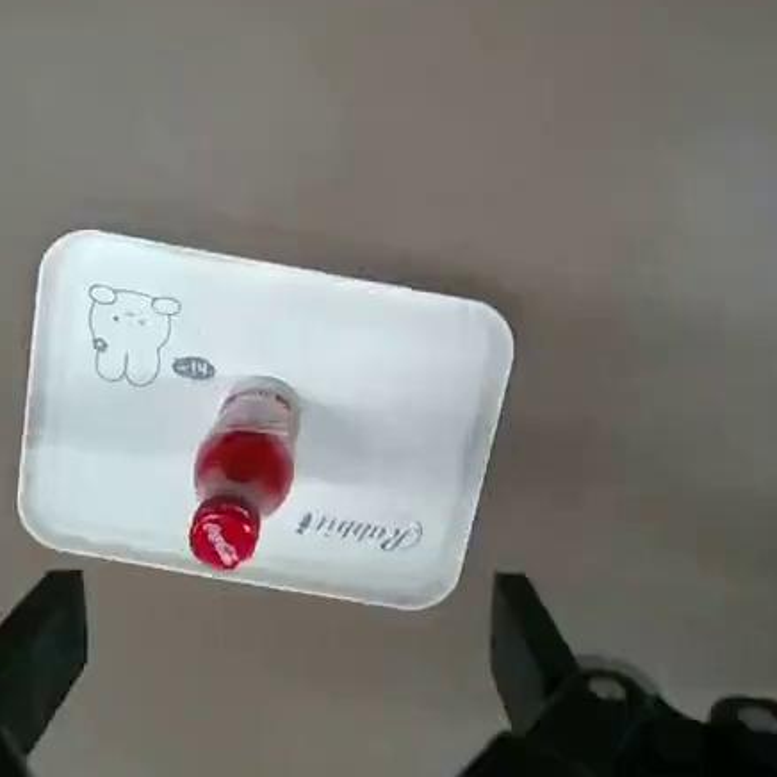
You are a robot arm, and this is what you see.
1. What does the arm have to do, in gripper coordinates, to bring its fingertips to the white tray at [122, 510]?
Left: 0.141m, down: 0.096m, forward: 0.313m.
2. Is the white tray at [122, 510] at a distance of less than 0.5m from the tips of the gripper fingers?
Yes.
